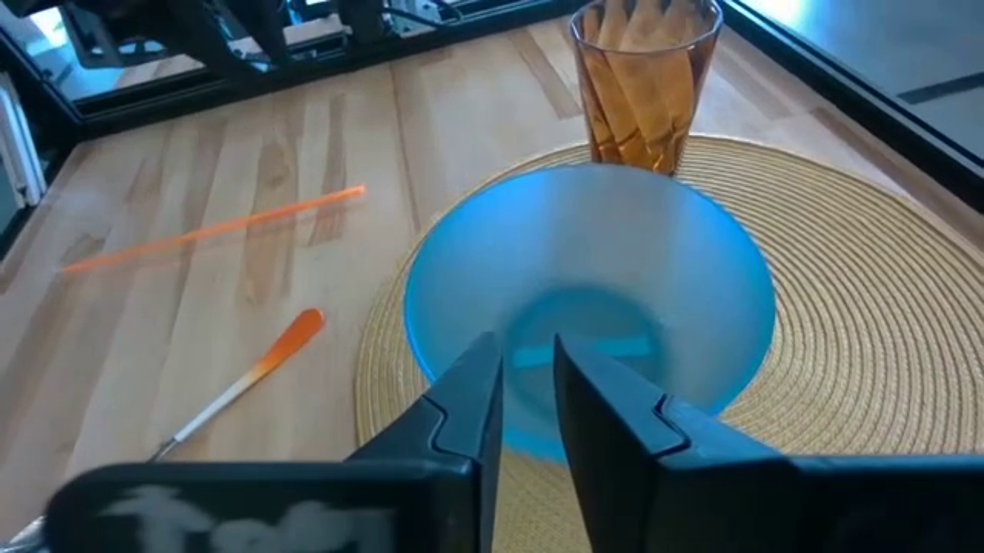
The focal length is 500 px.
Find the offset of the round woven placemat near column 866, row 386 from the fingertip point, expressed in the gripper frame. Reply in plain English.
The round woven placemat is 18.1 centimeters right, 8.6 centimeters down and 12.1 centimeters forward.
How far does the arm still need to advance before the fingertips are even with the light blue bowl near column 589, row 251? Reply in plain English.
Something like 20.4 centimeters.
Give me the side offset to the light blue bowl, measured from the fingertips. Reply in plain English.
Something like 5.1 centimeters right.
